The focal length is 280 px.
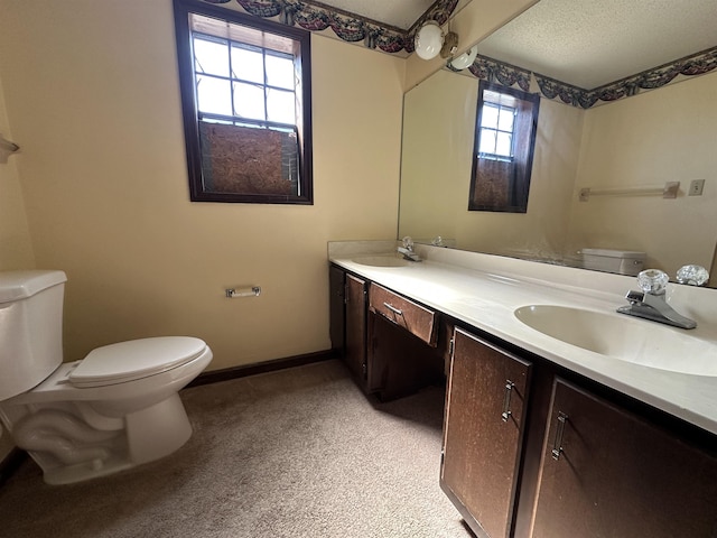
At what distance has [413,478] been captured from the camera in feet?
3.78

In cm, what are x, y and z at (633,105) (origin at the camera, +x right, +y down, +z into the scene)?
(91, -54, 94)

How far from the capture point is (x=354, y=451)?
128cm

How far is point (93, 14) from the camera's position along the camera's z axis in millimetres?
1296

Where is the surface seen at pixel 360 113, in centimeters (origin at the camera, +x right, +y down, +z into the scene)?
(1, -103, 189)

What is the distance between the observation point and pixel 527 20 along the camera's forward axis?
3.93ft

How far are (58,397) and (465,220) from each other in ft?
6.59

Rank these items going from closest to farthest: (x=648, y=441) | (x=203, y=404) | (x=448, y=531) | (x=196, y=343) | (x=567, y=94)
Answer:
1. (x=648, y=441)
2. (x=448, y=531)
3. (x=567, y=94)
4. (x=196, y=343)
5. (x=203, y=404)

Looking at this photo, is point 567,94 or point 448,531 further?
point 567,94

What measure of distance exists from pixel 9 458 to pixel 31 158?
1294 mm

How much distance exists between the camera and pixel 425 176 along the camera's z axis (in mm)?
1950

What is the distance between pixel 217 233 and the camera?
166 cm

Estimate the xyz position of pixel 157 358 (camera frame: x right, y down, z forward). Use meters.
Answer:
(-0.84, 0.37, 1.18)

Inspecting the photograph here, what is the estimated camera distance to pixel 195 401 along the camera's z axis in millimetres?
1604

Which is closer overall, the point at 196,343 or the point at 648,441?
the point at 648,441

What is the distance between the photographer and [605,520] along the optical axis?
542 mm

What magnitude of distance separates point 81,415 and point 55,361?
0.80 ft

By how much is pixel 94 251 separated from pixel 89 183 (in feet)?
1.10

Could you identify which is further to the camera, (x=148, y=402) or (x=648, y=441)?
(x=148, y=402)

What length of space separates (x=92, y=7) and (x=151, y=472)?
2.07 meters

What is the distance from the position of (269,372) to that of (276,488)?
86 centimetres

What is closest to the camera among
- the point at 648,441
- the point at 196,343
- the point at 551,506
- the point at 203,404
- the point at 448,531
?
the point at 648,441

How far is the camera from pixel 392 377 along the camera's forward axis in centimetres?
159
